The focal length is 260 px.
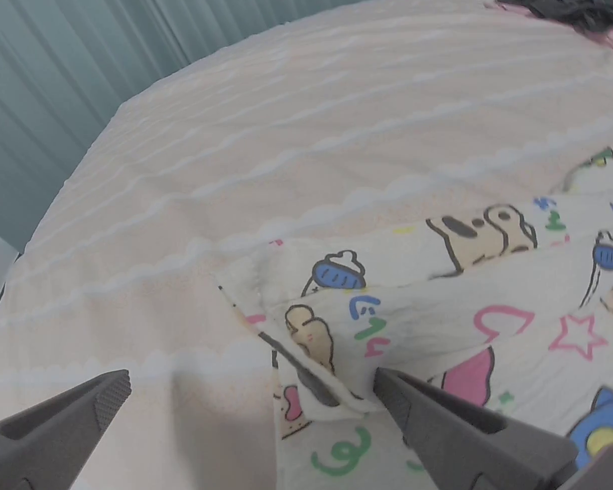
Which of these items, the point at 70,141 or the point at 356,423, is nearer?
the point at 356,423

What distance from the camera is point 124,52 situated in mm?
819

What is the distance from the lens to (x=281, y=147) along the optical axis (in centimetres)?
22.8

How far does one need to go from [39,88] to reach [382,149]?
5.129 ft

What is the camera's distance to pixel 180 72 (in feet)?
2.579

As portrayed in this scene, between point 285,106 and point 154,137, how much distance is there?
0.246 m

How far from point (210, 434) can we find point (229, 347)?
4.3 cm

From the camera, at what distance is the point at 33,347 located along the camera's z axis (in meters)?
0.149

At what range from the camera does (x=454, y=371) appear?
0.089m

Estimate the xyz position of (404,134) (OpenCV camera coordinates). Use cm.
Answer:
(7.9, -8.6, 19.6)

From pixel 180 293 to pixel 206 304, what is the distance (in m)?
0.024

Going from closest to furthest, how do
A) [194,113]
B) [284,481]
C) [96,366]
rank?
[284,481] → [96,366] → [194,113]

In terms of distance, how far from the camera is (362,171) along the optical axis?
0.593ft

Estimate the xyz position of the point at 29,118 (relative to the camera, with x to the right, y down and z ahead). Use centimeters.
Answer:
(-135.9, -67.4, 76.9)

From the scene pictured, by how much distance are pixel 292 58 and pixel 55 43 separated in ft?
4.008

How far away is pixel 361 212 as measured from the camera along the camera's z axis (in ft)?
0.520

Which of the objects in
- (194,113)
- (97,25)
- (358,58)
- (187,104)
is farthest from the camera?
(97,25)

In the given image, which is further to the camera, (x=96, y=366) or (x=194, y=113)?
(x=194, y=113)

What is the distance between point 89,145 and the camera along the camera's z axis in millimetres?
1021

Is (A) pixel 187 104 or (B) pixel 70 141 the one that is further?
(B) pixel 70 141

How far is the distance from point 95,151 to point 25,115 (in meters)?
0.991

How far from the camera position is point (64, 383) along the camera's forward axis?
0.401 feet

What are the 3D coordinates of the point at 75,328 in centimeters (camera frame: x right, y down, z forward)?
(-18.4, 7.0, 15.3)
